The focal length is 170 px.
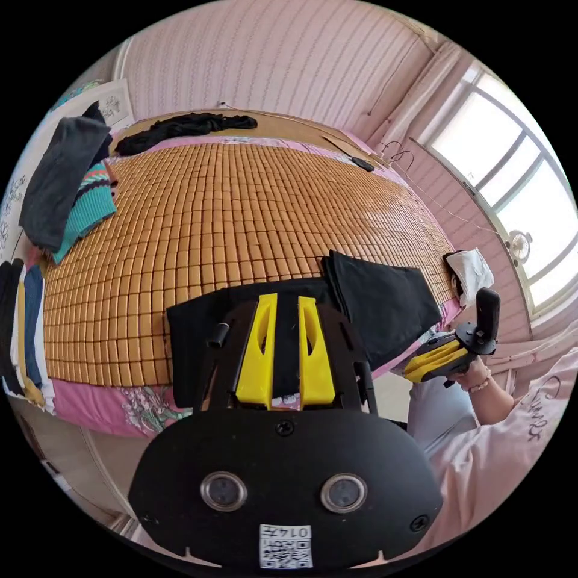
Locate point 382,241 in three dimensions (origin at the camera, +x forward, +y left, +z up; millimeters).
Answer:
(525, -314, 189)

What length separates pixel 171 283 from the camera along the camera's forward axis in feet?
0.884

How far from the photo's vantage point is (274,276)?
13.49 inches

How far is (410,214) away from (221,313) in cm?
105.8

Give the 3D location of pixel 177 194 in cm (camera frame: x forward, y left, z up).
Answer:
(35.4, 31.6, 27.7)

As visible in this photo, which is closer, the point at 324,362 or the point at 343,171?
the point at 324,362

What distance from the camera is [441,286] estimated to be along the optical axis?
570mm

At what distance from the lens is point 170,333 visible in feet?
0.789

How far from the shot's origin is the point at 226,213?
37.6cm

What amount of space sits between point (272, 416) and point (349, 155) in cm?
137.4

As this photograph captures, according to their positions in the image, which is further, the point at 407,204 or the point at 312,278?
the point at 407,204

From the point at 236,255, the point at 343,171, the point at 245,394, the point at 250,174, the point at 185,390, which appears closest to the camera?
the point at 245,394

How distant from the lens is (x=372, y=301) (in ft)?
1.260

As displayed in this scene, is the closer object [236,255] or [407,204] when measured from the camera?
[236,255]

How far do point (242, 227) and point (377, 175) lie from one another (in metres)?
1.075

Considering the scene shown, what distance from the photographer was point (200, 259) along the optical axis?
0.307 m

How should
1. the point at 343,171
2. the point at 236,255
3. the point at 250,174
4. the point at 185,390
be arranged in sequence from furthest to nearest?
the point at 343,171
the point at 250,174
the point at 236,255
the point at 185,390

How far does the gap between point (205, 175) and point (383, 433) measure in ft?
2.087

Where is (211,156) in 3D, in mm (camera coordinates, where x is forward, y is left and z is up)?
(464, 300, 518)

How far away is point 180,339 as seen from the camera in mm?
230

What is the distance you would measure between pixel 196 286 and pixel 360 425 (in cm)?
31.6

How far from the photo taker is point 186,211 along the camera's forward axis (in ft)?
1.122

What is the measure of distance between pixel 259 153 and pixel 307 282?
0.634 meters
